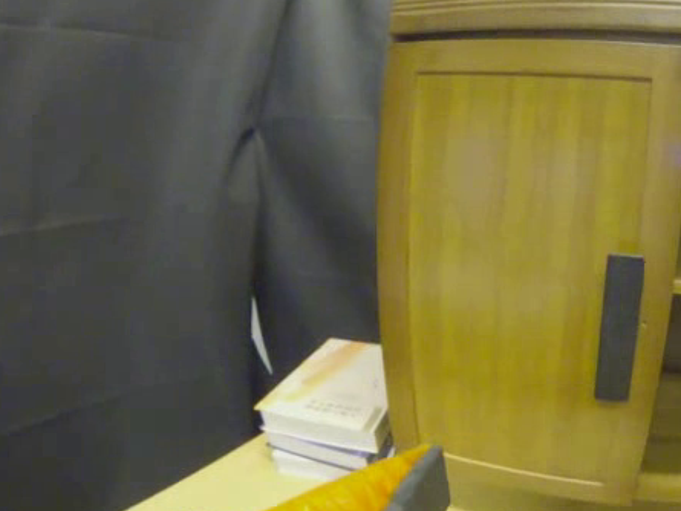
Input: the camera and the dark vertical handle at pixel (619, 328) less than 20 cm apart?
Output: nope
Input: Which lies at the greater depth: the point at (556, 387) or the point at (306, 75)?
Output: point at (306, 75)
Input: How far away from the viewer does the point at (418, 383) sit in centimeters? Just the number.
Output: 53.8
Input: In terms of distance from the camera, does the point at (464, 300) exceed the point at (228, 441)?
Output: nope
